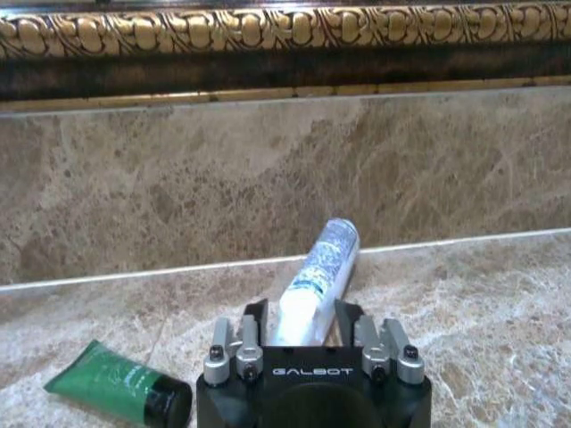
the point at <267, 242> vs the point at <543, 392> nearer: The point at <543, 392>.
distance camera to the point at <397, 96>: 10.4 inches.
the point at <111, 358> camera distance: 7.7 inches.
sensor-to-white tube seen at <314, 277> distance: 9.0 inches.
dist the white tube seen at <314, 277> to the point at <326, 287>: 0.4 inches.
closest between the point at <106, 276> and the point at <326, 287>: The point at <326, 287>.
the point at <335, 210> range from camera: 11.5 inches.
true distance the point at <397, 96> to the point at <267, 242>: 6.3 inches.
